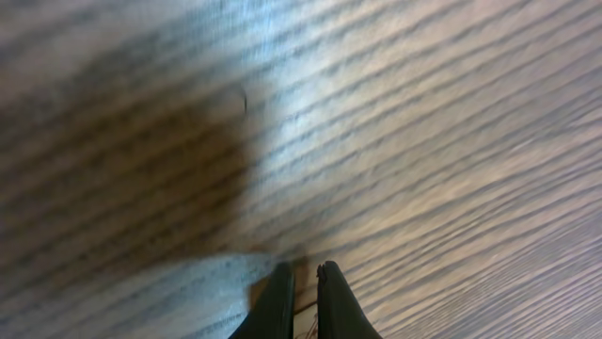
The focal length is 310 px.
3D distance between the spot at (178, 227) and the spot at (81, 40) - 57 millimetres
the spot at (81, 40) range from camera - 77 millimetres
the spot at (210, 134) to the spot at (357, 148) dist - 50 millimetres
